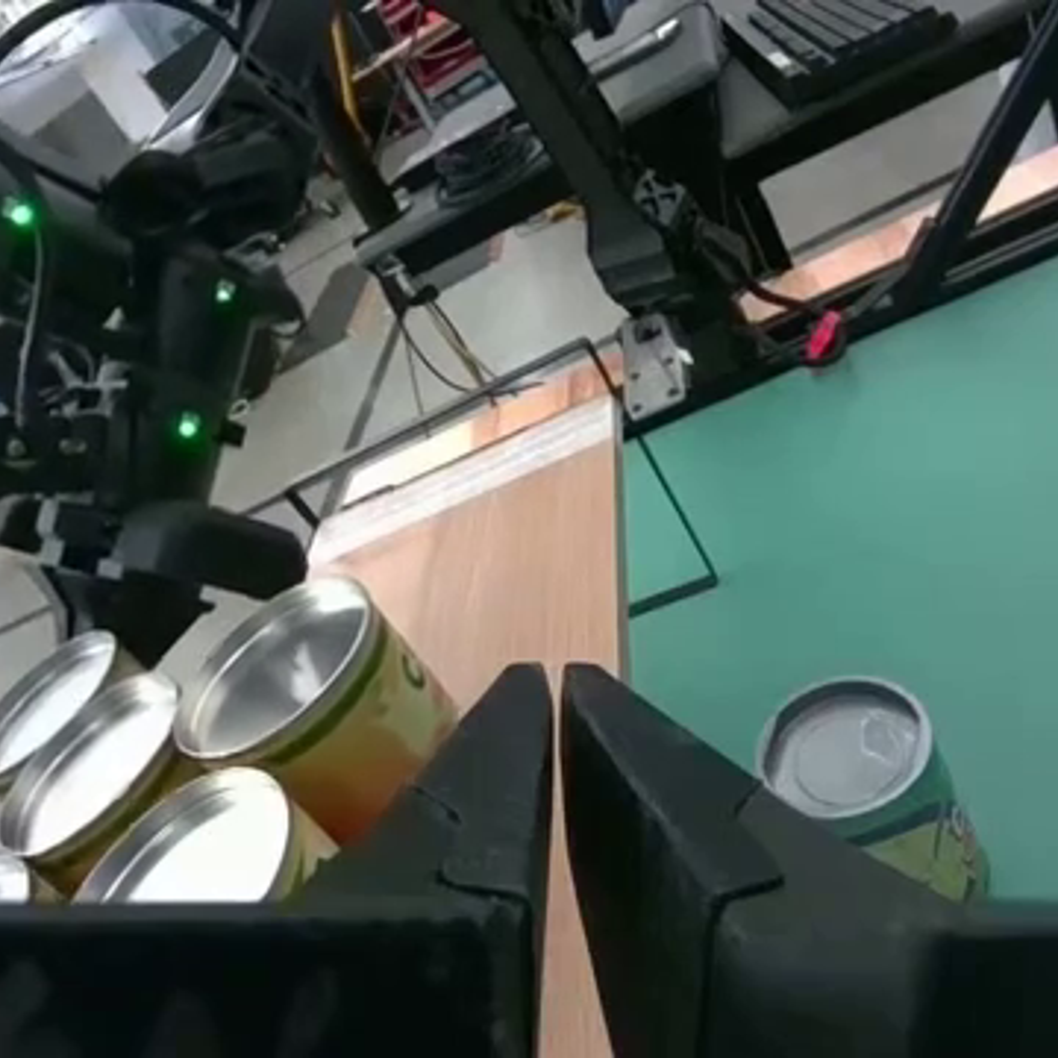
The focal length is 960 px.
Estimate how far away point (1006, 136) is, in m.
0.605
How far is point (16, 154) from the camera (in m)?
0.343
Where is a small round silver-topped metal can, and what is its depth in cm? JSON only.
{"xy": [227, 847], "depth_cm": 21.8}
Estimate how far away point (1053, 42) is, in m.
0.572
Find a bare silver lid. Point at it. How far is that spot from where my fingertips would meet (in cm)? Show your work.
Where the fingertips would meet: at (555, 704), depth ≈ 11.0 cm
Bare silver lid: at (277, 671), depth ≈ 27.0 cm
Forward = object depth − fingertip depth = 27.0 − 11.0 = 16.0 cm
Right of the fingertips ≈ -6.4 cm
Down from the fingertips ≈ 1.9 cm
Straight-line distance = √(forward² + right² + down²) = √(16.0² + (-6.4)² + 1.9²) = 17.3 cm
